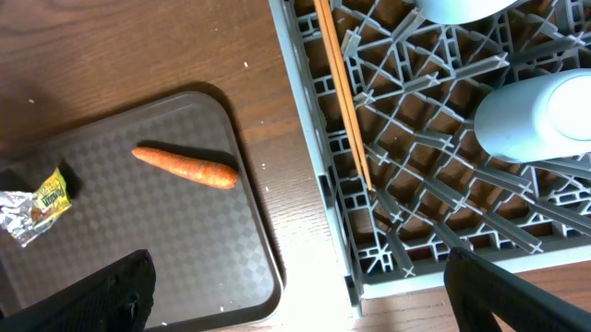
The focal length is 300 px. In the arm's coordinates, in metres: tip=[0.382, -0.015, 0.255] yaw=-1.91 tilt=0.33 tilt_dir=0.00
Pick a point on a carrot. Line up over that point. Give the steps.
Carrot: pixel (210, 173)
Where the gripper would land: (314, 182)
Gap right in the image ≈ -0.125 m
Gap up in the image ≈ -0.007 m (measured in the arm's xy plane; from this camera angle, the point appears above the landing spot)
Image right, in the arm's axes = (cos(yaw), sin(yaw)) = (cos(-1.91), sin(-1.91)) = (-0.333, -0.943)
Image up, in the arm's axes = (-sin(yaw), cos(yaw)) = (0.943, -0.333)
Move = gap right × image right + gap up × image up = -0.125 × (-0.333, -0.943) + (-0.007) × (0.943, -0.333) = (0.035, 0.120) m
Target = tip + move = (0.382, -0.015) + (0.035, 0.120) = (0.417, 0.105) m
Distance to move = √(0.035² + 0.120²) = 0.125 m
Lined up to begin with (within 0.02 m)? 0.125 ≥ 0.02, so no
